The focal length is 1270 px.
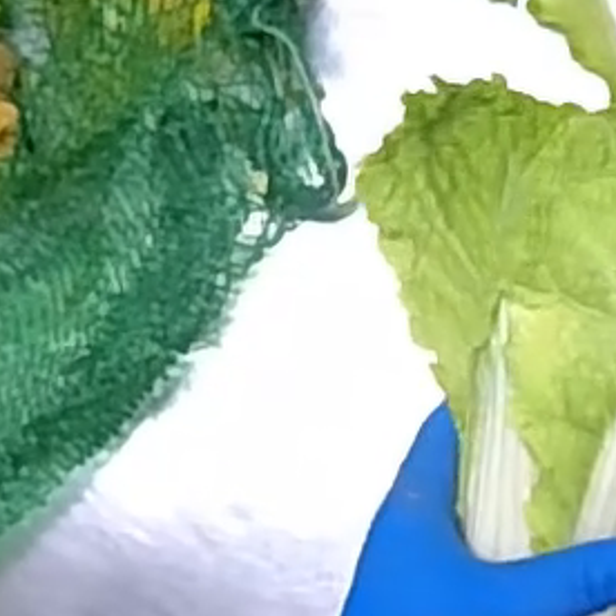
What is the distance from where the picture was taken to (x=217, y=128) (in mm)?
577

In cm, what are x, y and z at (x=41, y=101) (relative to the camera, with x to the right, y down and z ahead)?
(-12.3, -9.5, 59.1)

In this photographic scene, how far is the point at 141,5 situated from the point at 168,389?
185mm

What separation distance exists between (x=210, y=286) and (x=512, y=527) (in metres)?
0.20

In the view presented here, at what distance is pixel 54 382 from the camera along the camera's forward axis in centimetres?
59.0

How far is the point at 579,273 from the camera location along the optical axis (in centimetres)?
42.7

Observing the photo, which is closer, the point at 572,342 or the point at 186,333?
the point at 572,342

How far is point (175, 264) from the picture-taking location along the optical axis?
577mm

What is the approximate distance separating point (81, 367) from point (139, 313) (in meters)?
0.04

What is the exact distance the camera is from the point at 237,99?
0.58m

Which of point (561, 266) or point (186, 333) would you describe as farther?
point (186, 333)

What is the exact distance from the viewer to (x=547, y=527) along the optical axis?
1.422ft

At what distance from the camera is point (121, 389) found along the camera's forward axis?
0.59m

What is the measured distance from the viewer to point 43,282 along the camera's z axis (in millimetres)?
588

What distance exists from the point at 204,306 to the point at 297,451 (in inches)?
11.50

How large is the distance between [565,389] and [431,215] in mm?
126

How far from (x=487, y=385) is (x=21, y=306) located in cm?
24.2

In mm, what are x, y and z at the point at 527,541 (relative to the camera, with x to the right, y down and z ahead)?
(76, 81, 439)

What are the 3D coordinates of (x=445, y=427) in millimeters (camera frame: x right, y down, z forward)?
(53, 46, 493)

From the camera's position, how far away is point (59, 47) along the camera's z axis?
580mm
